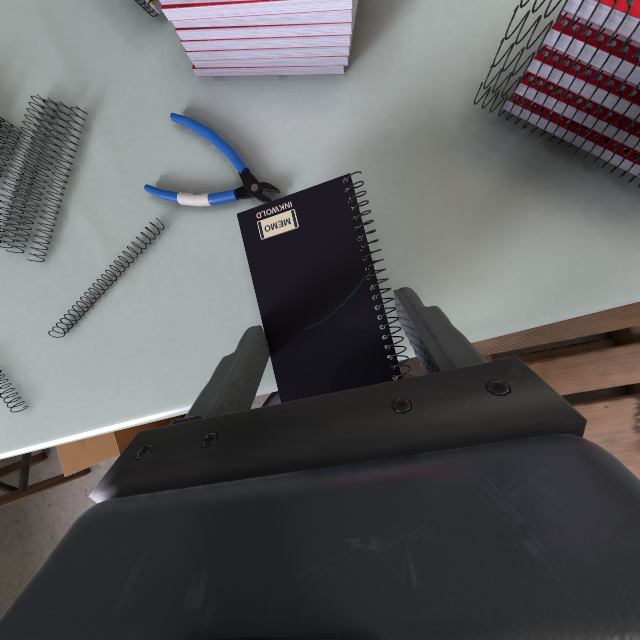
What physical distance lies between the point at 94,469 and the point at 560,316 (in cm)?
170.5

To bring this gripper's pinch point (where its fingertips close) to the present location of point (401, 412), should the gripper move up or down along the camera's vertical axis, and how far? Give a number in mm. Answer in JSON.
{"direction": "down", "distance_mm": 20}

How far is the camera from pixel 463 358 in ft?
0.268

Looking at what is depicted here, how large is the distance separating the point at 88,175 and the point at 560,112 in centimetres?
37.2

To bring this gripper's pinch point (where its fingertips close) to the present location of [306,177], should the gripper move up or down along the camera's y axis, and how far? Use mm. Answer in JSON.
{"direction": "up", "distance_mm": 114}

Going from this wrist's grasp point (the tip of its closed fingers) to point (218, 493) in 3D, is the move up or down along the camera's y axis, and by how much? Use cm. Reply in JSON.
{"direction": "down", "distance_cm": 3.5}

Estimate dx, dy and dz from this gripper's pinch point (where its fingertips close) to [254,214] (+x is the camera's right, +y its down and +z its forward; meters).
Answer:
(-0.047, -0.069, 0.005)

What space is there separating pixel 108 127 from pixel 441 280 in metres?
0.324

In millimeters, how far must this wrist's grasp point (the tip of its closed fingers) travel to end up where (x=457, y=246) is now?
111

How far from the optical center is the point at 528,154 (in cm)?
17.3

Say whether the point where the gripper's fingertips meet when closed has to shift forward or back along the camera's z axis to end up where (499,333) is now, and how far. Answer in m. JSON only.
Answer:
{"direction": "forward", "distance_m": 0.021}

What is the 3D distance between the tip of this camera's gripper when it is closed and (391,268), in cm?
7.1

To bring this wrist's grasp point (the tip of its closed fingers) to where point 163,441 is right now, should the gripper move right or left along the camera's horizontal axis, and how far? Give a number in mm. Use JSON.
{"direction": "left", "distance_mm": 50}

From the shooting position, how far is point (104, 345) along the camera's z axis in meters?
0.234

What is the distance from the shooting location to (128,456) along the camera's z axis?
70 millimetres

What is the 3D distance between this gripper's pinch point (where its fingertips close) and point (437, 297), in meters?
0.087

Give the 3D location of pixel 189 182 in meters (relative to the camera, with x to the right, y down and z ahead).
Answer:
(-0.113, -0.119, 0.218)

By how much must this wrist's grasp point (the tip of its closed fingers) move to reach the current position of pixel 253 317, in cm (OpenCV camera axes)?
(-6.0, -0.3, 5.2)

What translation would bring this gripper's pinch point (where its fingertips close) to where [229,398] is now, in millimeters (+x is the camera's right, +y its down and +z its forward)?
(-44, 32, -49)

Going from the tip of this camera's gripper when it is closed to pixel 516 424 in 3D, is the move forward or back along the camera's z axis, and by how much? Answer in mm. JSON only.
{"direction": "back", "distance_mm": 109}
